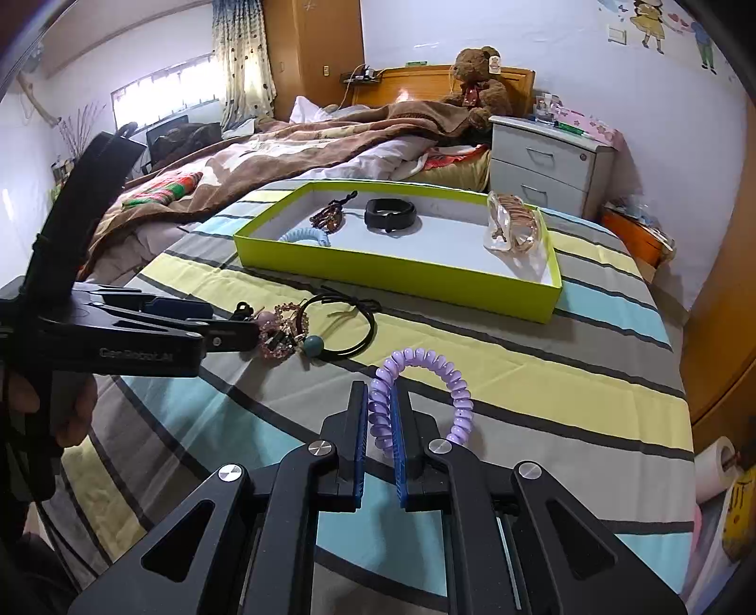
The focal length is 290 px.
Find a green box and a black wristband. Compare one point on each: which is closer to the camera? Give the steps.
Green box: pixel (528, 300), depth ≈ 17.8 cm
Black wristband: pixel (387, 221), depth ≈ 27.1 cm
Compare the depths: 17.8 < 27.1
Closer: green box
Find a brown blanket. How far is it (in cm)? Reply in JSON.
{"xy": [337, 150], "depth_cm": 85.2}
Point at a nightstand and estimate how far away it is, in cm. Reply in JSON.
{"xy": [557, 169], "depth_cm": 70.6}
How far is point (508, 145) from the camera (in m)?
0.803
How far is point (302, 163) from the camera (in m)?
0.730
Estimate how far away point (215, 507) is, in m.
0.050
